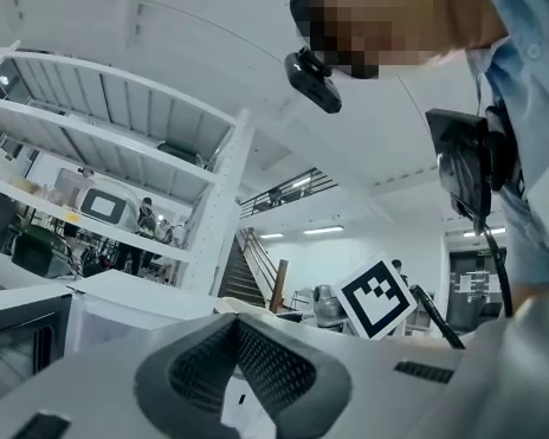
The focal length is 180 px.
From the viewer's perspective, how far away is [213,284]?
10.088 ft

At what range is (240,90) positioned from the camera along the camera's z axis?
174.3 cm

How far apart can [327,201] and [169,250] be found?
360.1cm

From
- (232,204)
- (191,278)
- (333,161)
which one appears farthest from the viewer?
(333,161)

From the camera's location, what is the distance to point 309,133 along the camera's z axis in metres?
2.257

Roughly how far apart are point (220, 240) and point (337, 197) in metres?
2.918

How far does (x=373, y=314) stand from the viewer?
148mm

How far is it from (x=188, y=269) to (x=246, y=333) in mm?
745

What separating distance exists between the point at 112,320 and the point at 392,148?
9.636ft

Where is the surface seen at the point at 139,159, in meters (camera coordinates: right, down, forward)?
(-0.713, -0.344, 0.768)

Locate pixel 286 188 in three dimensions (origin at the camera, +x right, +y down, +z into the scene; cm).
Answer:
(38.0, -91.7, 539.6)

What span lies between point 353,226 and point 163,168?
4314mm

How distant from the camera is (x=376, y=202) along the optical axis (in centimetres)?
314.6

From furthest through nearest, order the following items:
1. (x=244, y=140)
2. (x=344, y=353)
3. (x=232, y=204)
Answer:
(x=244, y=140) > (x=232, y=204) > (x=344, y=353)

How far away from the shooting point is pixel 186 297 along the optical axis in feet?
1.241

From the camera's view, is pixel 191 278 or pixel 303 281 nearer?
pixel 191 278

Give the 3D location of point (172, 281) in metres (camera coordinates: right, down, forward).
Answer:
(-0.740, 0.458, 1.128)

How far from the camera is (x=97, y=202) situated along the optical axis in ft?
2.086

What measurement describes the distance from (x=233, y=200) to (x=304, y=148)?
4.301ft

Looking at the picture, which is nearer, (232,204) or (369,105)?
(232,204)

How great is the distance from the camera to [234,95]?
5.589 ft

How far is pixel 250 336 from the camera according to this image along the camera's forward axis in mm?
87
